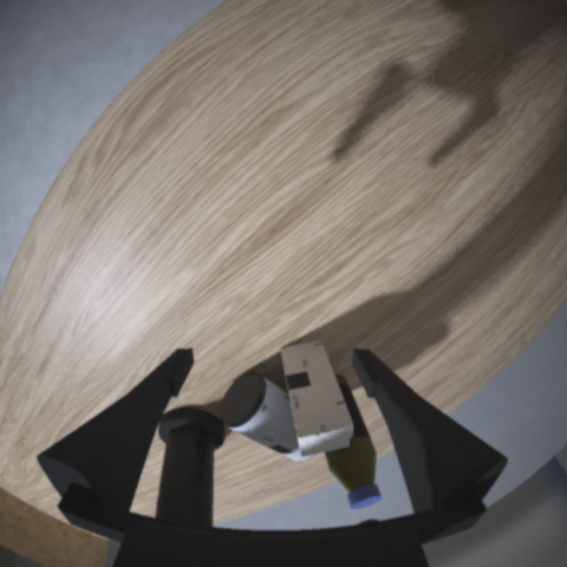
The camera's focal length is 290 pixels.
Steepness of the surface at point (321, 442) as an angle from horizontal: 0 deg
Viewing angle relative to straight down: 28 deg
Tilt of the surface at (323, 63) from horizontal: 0 deg
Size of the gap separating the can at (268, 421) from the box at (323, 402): 1 centimeter
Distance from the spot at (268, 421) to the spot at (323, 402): 7 centimeters
